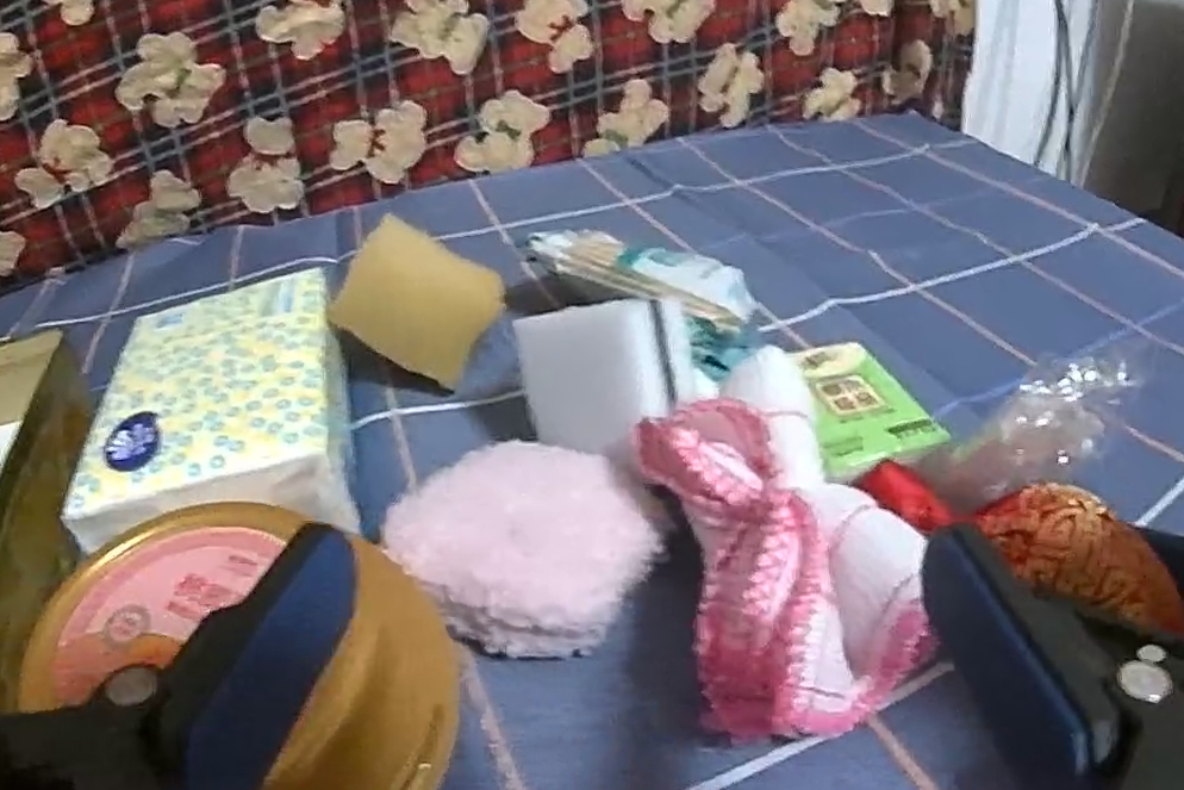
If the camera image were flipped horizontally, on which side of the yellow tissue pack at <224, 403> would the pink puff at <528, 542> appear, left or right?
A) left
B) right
A
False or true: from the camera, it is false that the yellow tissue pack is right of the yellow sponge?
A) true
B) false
A
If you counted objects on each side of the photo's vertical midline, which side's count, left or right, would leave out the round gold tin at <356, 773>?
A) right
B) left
A
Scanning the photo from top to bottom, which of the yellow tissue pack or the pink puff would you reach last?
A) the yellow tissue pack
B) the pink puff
B
